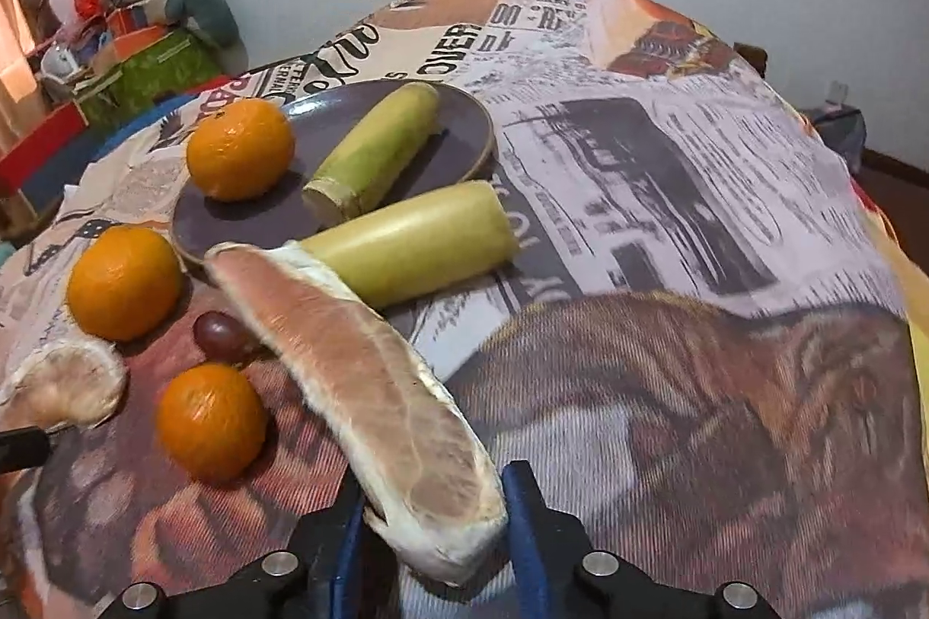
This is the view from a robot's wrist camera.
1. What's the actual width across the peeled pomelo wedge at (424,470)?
2.8 cm
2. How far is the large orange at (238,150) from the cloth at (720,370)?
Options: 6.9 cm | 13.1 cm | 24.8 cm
24.8 cm
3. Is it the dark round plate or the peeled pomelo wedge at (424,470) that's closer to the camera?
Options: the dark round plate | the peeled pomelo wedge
the peeled pomelo wedge
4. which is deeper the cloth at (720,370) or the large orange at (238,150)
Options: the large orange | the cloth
the large orange
